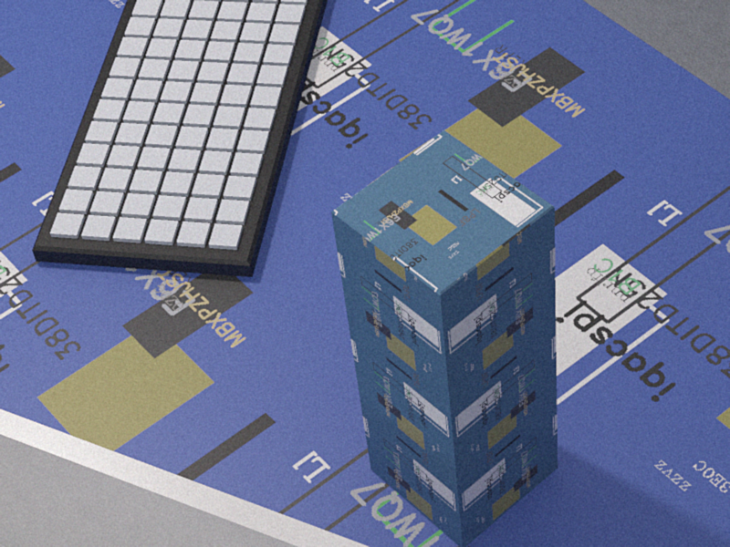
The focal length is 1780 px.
How far away does the keyboard at [183, 137] sit from the point where this was shot? No need to be exact.
107 cm
From the camera's viewpoint, is the surface at [563, 172] closer in than the box at [453, 333]? (yes/no)
No
Give the 3D distance separating the box at [453, 333] and the keyboard at [183, 137]. No need to be exact.
36 cm
How far does the surface at [187, 22] lie from the point of view of this shot? No need to be exact.
114 cm
For this image, is the surface at [232, 44] less than 200 cm away from the camera? (yes/no)
Yes
Depth-wise, how much farther is the surface at [189, 48] than the surface at [57, 485]? No need to be exact.
30 cm
